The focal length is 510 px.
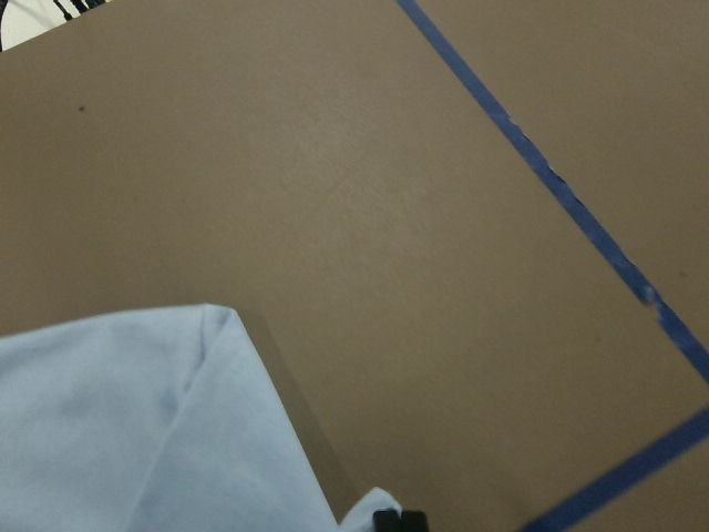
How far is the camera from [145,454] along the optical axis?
0.778 feet

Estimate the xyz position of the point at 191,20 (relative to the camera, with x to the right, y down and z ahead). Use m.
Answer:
(-0.111, -0.165, 0.346)

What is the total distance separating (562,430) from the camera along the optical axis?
8.99 inches

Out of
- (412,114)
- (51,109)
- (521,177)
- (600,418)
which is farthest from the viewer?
(51,109)

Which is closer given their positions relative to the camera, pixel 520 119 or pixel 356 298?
pixel 356 298

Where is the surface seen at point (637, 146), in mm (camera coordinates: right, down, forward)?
(154, -64, 280)

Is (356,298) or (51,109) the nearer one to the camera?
(356,298)

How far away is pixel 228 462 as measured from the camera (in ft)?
0.763

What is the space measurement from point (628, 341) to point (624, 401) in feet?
0.093

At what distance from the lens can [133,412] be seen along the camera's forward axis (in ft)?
0.805

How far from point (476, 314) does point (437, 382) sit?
3.9 cm

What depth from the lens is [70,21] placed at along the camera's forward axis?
1.165ft

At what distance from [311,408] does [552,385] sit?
11.2 cm

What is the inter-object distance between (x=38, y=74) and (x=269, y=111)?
164 mm

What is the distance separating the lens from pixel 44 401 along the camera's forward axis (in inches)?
9.92

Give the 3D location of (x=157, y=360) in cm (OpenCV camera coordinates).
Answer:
(-9.8, 4.8, 25.5)

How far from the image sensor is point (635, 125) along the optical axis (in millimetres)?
285

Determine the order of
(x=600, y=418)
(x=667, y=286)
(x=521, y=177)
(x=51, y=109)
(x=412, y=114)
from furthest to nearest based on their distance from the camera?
1. (x=51, y=109)
2. (x=412, y=114)
3. (x=521, y=177)
4. (x=667, y=286)
5. (x=600, y=418)

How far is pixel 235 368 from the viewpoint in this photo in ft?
0.814

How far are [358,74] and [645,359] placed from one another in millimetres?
223

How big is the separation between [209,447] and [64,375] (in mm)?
86

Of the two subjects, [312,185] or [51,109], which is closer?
[312,185]

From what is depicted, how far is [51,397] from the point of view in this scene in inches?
9.94
